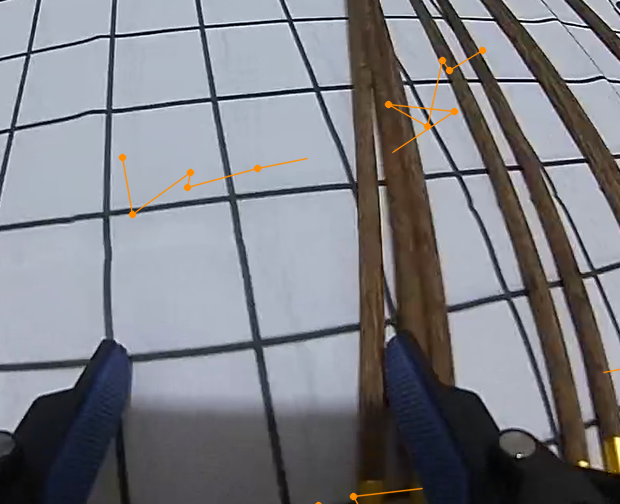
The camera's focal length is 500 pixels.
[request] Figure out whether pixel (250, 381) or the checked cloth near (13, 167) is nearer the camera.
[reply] Pixel (250, 381)
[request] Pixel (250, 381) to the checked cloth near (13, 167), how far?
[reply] 11.1 centimeters
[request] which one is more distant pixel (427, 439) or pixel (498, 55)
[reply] Pixel (498, 55)
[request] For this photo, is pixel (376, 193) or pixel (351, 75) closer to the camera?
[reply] Pixel (376, 193)
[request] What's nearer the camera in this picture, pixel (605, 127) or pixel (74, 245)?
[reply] Pixel (74, 245)
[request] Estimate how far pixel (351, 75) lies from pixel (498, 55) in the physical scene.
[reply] 8.0 centimeters
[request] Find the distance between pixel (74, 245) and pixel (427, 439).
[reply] 11.1 centimeters
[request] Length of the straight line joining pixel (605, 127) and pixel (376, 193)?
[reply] 12.6 centimeters
